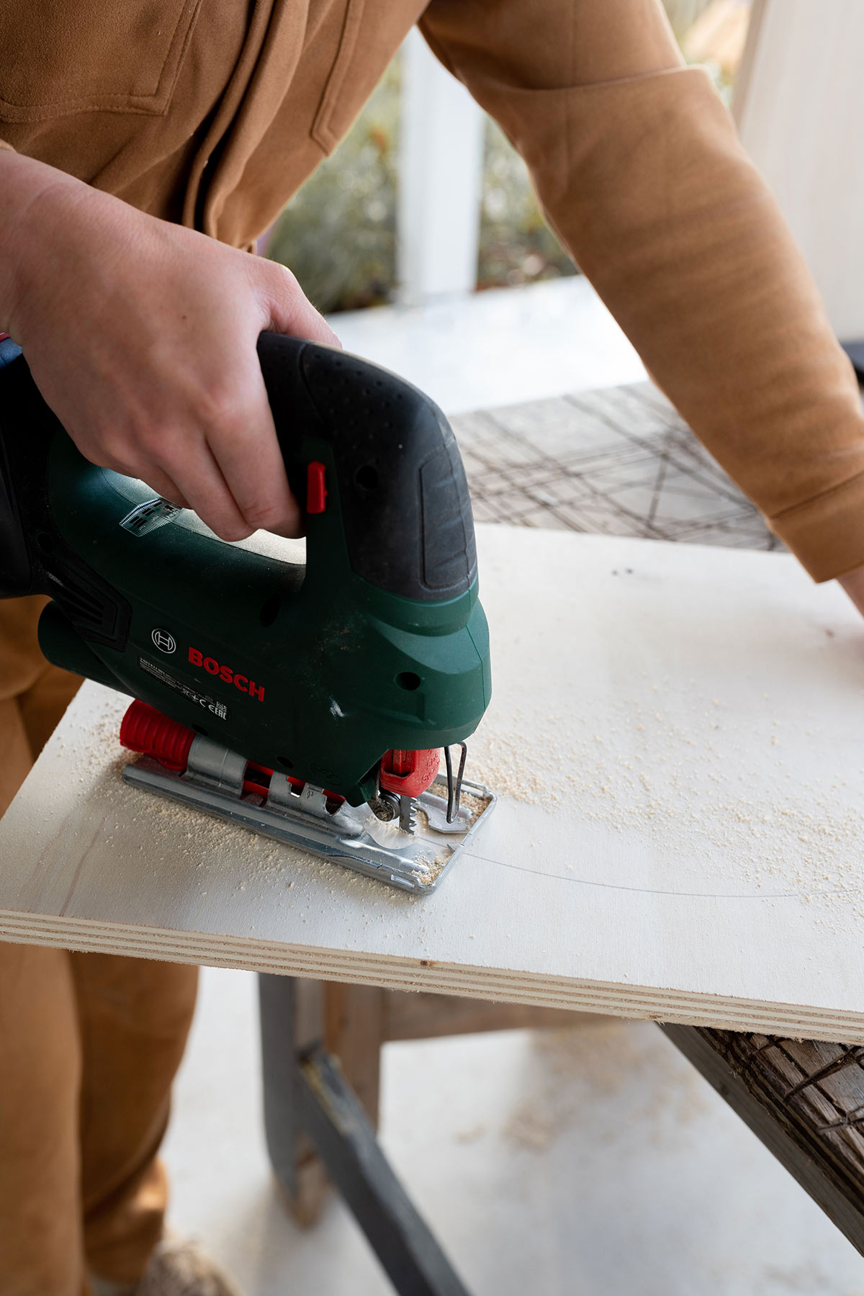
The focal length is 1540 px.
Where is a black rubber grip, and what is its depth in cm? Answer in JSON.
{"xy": [380, 466], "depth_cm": 56.8}
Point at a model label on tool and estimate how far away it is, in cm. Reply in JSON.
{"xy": [186, 690], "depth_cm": 64.9}
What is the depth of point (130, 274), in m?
0.546
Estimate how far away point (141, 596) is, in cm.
64.1
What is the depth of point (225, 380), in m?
0.551
